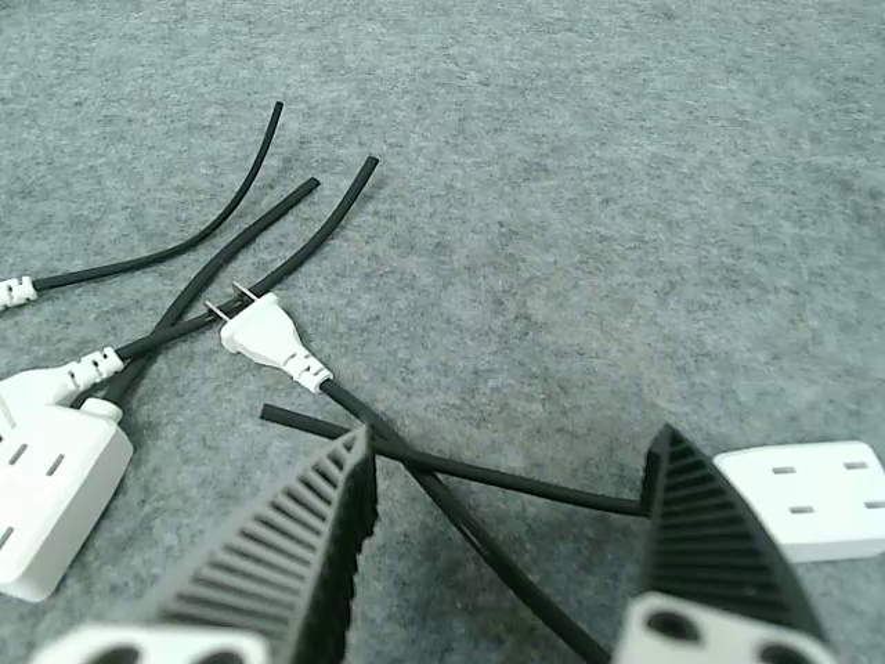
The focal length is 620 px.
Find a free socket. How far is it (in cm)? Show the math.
Pixel: (805, 498)
Edge pixels: (798, 445), (804, 562)
Size in pixels = √((804 - 798)² + (562 - 445)²) = 117 px
Real size ≈ 3.2 cm
Depth = focal length · real size / size in pixels = 620 · 3.2 / 117 = 17.0 cm
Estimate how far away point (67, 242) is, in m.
0.248
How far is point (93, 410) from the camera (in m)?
0.190
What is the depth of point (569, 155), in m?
0.293
